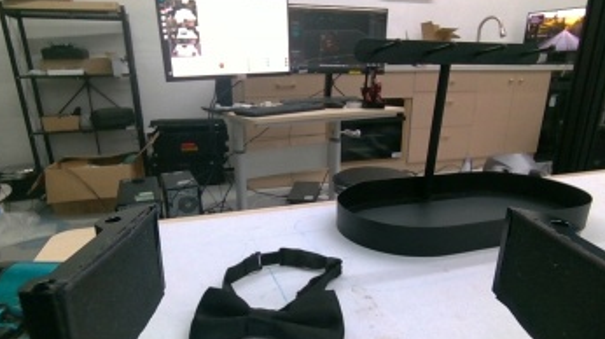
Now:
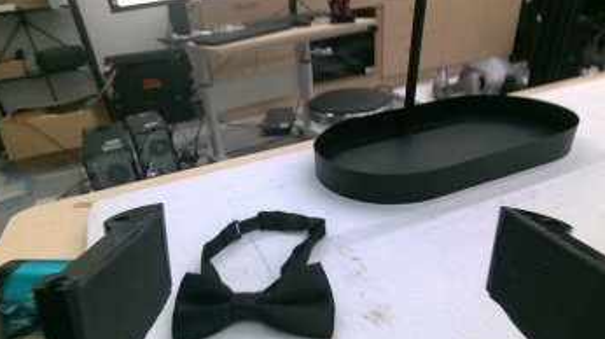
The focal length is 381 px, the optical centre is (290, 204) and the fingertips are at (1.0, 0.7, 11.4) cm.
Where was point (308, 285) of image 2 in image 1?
[322, 309]
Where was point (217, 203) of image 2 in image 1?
[242, 240]
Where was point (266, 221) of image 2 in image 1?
[286, 256]
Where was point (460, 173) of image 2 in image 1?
[475, 234]
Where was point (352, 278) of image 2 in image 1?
[363, 312]
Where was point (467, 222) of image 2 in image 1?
[478, 277]
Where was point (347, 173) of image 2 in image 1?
[367, 224]
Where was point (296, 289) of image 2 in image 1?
[309, 311]
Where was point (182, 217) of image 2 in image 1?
[208, 247]
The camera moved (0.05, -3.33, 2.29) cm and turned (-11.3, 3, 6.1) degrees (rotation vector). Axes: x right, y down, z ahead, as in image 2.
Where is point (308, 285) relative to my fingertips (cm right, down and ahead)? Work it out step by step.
In image 1: (322, 309)
Lens distortion: small
Without the rotation = (322, 309) rotated by (11.3, -3, -6.1) degrees = (308, 228)
Shift in y = 228 − 285 = -57 px
Pixels from centre = 228 − 204 = 24 px
Depth = (focal length × move down − pixels from centre × move ahead) ÷ shift = (381 × (-3.33) − 24 × 2.29) ÷ (-57) = (-1268.73 − 54.96) ÷ (-57) = -1323.69 ÷ (-57) = 23.2 cm
Right of the camera = (x − centre x) × depth ÷ focal length = (308 − 290) × 23.2 ÷ 381 = 1.1 cm
Down from the camera = (y − centre y) × depth ÷ focal length = (285 − 204) × 23.2 ÷ 381 = 4.9 cm
Offset = (right, down, depth) − fingertips = (1.1, 4.9, 23.2) − (1.0, 0.7, 11.4) = (0.1, 4.2, 11.8) cm
If I closed now, would that point be between the fingertips? no
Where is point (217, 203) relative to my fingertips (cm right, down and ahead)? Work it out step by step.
In image 1: (242, 240)
Lens distortion: small
Without the rotation = (242, 240) rotated by (11.3, -3, -6.1) degrees = (222, 171)
Shift in y = 171 − 203 = -32 px
Pixels from centre = 171 − 204 = -33 px
Depth = (focal length × move down − pixels from centre × move ahead) ÷ shift = (381 × (-3.33) − (-33) × 2.29) ÷ (-32) = (-1268.73 − (-75.57)) ÷ (-32) = -1193.16 ÷ (-32) = 37.3 cm
Right of the camera = (x − centre x) × depth ÷ focal length = (217 − 290) × 37.3 ÷ 381 = -7.1 cm
Down from the camera = (y − centre y) × depth ÷ focal length = (203 − 204) × 37.3 ÷ 381 = -0.1 cm
Offset = (right, down, depth) − fingertips = (-7.1, -0.1, 37.3) − (1.0, 0.7, 11.4) = (-8.1, -0.8, 25.9) cm
If I closed now, would that point be between the fingertips? no
